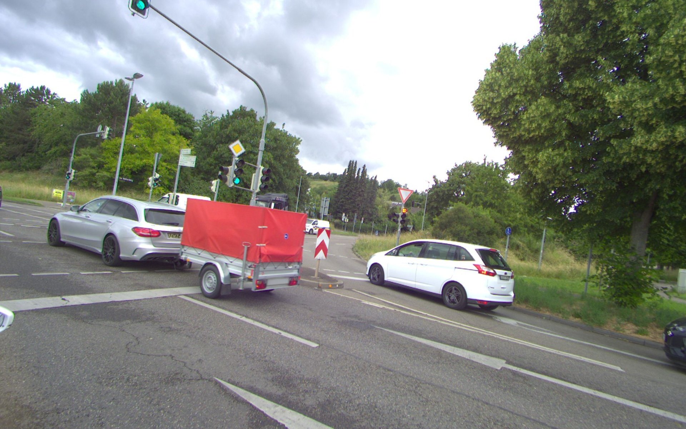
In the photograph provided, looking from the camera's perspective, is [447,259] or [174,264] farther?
[447,259]

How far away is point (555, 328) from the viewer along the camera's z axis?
8.52 metres

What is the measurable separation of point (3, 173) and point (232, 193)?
3304cm

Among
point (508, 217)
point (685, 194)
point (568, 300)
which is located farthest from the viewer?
point (508, 217)

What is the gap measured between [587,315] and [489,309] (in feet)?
8.63

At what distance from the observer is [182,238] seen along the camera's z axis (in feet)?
24.3

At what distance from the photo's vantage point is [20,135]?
54.3 metres

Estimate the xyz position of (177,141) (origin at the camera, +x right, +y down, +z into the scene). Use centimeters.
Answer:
(-2383, -1132, 5018)

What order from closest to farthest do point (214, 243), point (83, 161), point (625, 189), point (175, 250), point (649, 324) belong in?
point (214, 243)
point (175, 250)
point (649, 324)
point (625, 189)
point (83, 161)

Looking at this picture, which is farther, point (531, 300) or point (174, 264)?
point (531, 300)

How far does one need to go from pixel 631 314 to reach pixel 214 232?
10.7 m

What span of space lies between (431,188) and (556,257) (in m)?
19.3

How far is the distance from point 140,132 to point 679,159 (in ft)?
173

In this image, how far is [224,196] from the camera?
178 ft

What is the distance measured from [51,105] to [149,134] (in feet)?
66.8

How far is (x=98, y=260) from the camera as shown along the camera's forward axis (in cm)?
800

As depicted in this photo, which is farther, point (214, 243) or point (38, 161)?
point (38, 161)

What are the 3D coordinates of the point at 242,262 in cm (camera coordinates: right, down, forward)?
(-171, 62, 587)

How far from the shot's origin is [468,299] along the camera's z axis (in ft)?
27.7

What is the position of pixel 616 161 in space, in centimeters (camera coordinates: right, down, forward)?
(682, -150, 884)

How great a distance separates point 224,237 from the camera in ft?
19.7

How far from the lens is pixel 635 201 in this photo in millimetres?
9737

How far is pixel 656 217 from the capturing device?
10.4 meters
